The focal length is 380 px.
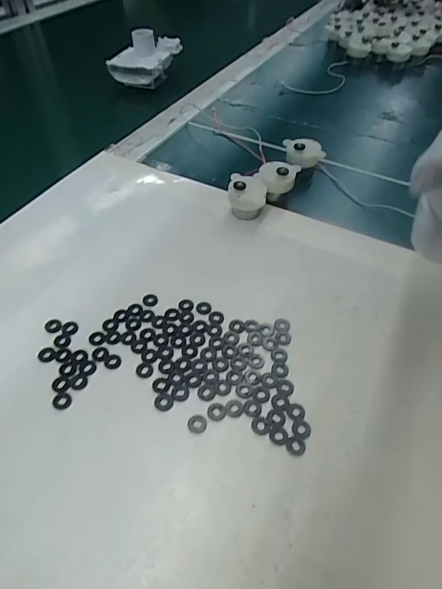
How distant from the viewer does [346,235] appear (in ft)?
1.058

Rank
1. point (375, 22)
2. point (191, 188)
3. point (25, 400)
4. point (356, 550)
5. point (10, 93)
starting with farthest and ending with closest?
point (10, 93), point (375, 22), point (191, 188), point (25, 400), point (356, 550)

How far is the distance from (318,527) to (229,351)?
0.353 feet

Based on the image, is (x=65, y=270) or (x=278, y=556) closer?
(x=278, y=556)

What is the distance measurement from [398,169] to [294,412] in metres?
0.284

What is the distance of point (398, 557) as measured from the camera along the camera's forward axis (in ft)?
0.569

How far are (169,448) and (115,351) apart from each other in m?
0.073

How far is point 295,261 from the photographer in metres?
0.304

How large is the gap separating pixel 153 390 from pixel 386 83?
1.730 ft

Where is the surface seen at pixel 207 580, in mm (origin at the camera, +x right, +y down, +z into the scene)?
(-6, 130, 172)

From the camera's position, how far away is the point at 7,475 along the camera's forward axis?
0.643 ft

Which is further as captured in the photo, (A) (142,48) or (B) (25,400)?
(A) (142,48)

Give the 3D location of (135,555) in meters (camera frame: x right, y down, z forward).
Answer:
(-0.040, 0.121, 0.177)

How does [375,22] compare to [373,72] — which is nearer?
[373,72]

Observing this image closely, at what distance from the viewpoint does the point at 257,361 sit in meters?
0.242

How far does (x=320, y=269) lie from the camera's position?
296mm

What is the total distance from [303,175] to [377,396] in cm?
23.3

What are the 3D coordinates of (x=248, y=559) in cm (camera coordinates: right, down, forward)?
(1.3, 12.3, 17.7)

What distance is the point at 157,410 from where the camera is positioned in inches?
8.70

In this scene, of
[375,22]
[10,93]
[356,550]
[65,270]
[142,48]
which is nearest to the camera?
[356,550]

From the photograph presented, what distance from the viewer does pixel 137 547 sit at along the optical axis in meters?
0.179

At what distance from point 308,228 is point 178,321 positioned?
0.145 meters

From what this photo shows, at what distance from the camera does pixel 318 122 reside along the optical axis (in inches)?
17.54
